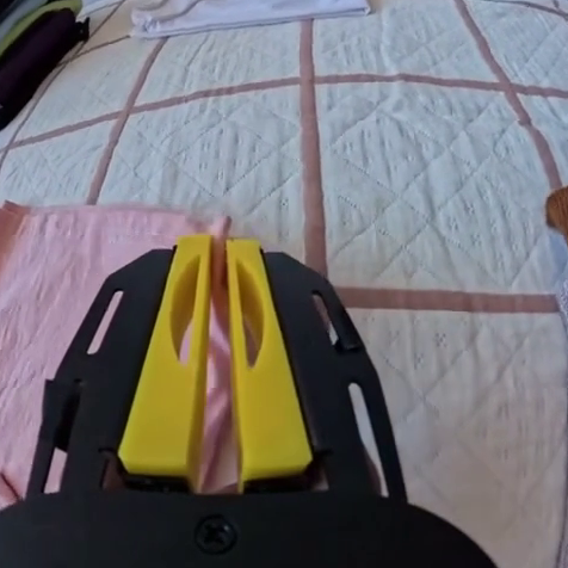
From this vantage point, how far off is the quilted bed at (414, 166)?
211 millimeters.
